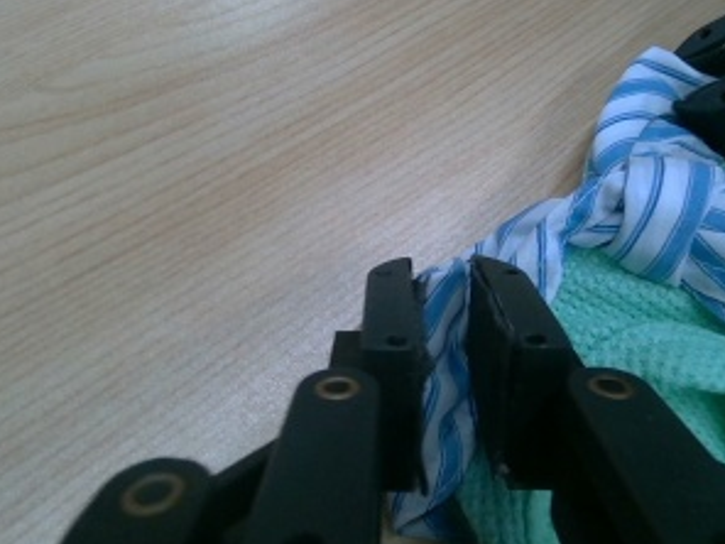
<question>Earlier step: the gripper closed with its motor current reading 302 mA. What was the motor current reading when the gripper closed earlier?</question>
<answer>302 mA</answer>
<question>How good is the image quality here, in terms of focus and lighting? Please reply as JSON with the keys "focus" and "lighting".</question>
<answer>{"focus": "somewhat soft", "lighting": "adequate, with a pale sheen on the surface"}</answer>
<question>Looking at this photo, what's the depth of the point at (x=422, y=89)?</question>
<answer>13.8 centimeters</answer>
<question>Compute the depth of the striped cloth @ (x=447, y=349) in camera coordinates.</question>
<answer>9.2 centimeters</answer>
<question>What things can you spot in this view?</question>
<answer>A black gripper, a striped fabric, a green textured fabric, a wood-grain surface and some black parts at the upper right.</answer>
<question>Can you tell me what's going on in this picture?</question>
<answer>A black gripper is pinching one end of a knotted blue-and-white striped cloth beside a green textured fabric on a wood-grain surface, with more black parts at the upper right.</answer>
